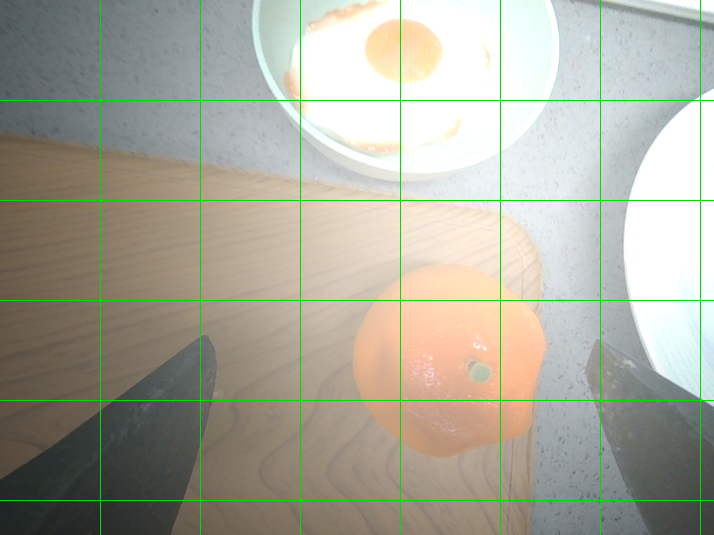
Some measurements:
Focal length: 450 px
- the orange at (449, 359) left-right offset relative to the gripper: 22 millimetres right
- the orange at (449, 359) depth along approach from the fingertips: 39 millimetres
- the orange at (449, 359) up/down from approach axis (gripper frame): 35 millimetres down
